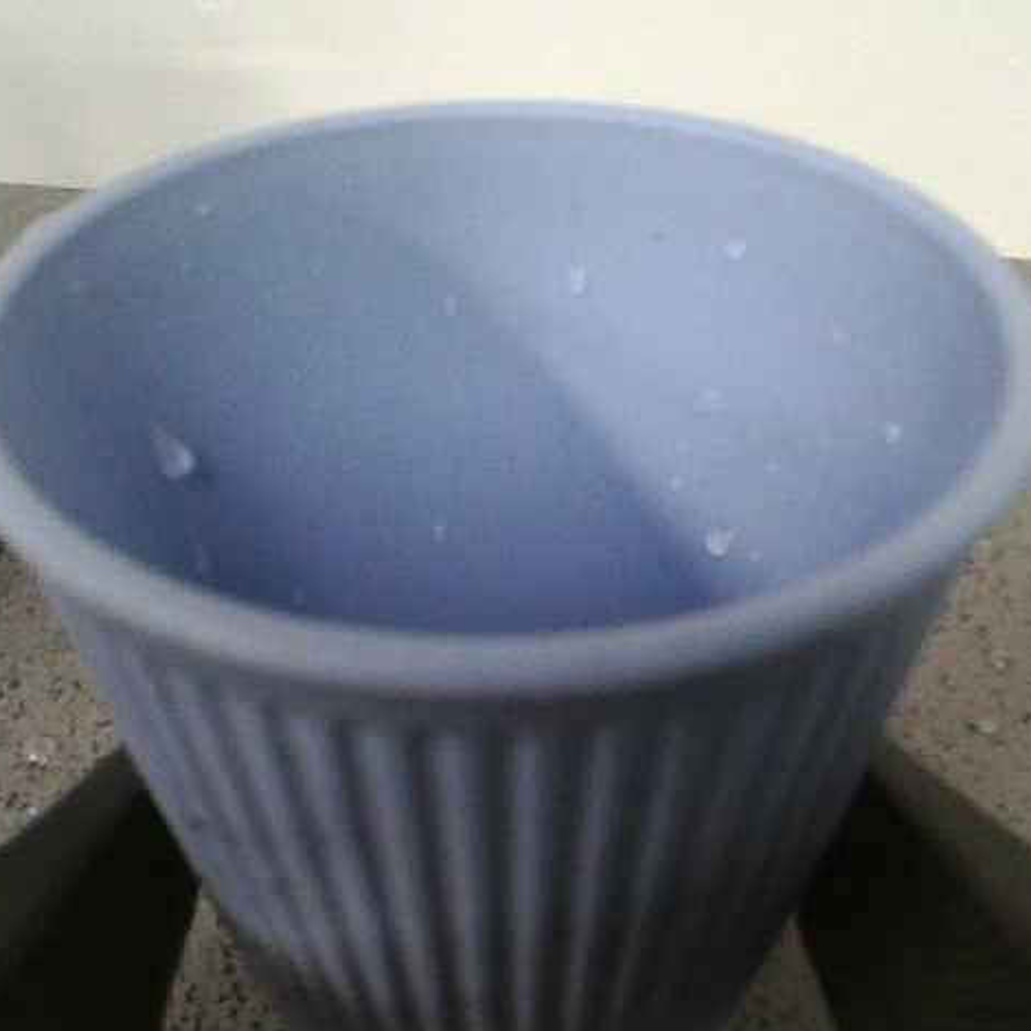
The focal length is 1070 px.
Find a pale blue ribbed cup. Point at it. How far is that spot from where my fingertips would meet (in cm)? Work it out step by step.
Where the fingertips would meet: pixel (514, 795), depth ~ 11.7 cm
Pale blue ribbed cup: pixel (496, 483), depth ~ 13.0 cm
Forward = object depth - fingertip depth = 13.0 - 11.7 = 1.3 cm
Right of the fingertips ~ -0.2 cm
Down from the fingertips ~ -3.4 cm
Distance = sqrt(forward**2 + right**2 + down**2) = sqrt(1.3**2 + (-0.2)**2 + (-3.4)**2) = 3.6 cm
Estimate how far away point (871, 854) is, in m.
0.10
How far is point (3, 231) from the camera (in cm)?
41.7
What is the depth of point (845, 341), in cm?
10.2
